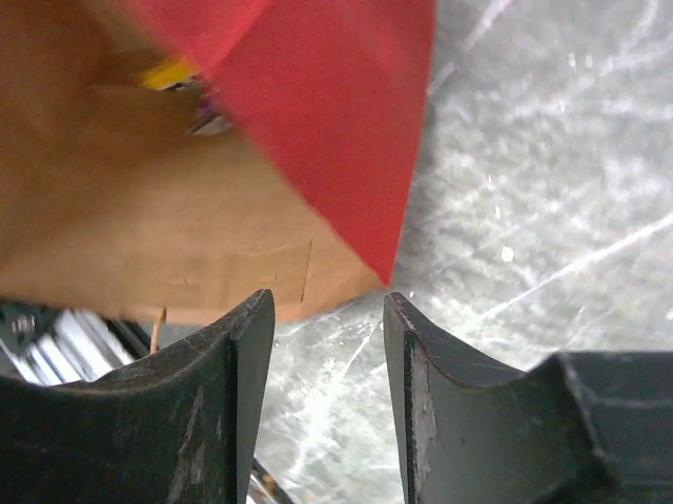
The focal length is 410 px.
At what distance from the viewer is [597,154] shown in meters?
0.271

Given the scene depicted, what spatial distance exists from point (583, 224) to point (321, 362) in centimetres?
19.8

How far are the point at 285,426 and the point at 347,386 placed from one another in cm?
5.4

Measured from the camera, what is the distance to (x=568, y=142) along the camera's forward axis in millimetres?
277

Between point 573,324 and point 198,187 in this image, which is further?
point 198,187

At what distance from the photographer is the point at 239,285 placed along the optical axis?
27.4 centimetres

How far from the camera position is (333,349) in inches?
11.54

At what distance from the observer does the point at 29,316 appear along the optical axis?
0.359 m

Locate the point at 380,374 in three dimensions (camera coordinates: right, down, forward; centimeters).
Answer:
(2.4, 8.5, 28.1)

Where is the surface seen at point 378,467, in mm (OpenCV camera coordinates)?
(22, 144, 271)

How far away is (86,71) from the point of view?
36.6 centimetres

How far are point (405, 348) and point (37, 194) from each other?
13.28 inches

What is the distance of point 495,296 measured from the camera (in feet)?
0.889

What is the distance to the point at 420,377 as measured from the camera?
8.4cm

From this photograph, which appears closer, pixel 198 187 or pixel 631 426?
pixel 631 426

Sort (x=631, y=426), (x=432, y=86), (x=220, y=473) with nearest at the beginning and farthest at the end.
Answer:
(x=631, y=426), (x=220, y=473), (x=432, y=86)

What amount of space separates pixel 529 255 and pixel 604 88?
4.96 inches
